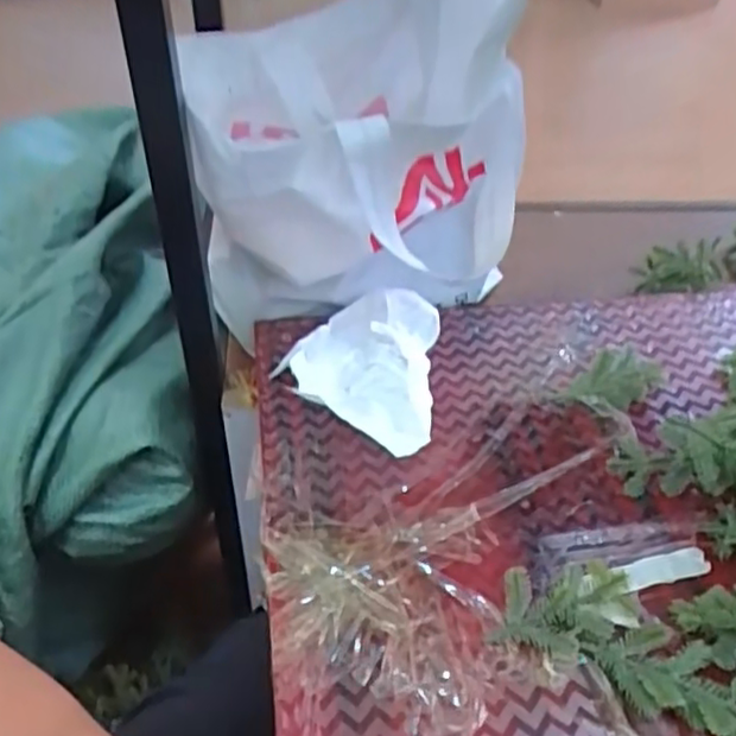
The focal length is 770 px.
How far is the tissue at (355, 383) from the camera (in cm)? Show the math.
Opposite edges: (287, 352), (429, 442)
Physical span ≈ 12.1 cm
Apparent span = √((429 − 287)² + (442 − 352)²) = 168 px
Distance = focal length × physical span / apparent span = 770 × 12.1 / 168 = 55.5 cm
